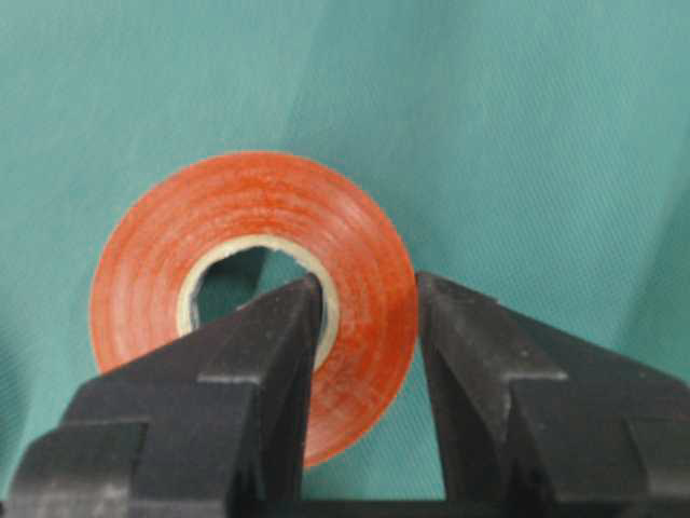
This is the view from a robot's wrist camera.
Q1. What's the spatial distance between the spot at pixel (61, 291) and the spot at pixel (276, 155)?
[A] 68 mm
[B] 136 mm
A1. [A]

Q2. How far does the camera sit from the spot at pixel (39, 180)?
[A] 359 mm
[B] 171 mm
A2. [B]

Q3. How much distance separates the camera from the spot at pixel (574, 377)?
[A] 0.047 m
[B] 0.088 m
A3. [B]

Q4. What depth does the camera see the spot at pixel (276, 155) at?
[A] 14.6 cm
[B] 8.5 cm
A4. [A]

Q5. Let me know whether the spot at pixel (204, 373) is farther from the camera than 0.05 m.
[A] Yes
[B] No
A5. [A]

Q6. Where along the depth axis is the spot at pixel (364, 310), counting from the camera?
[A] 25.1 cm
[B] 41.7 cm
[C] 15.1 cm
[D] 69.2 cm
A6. [C]

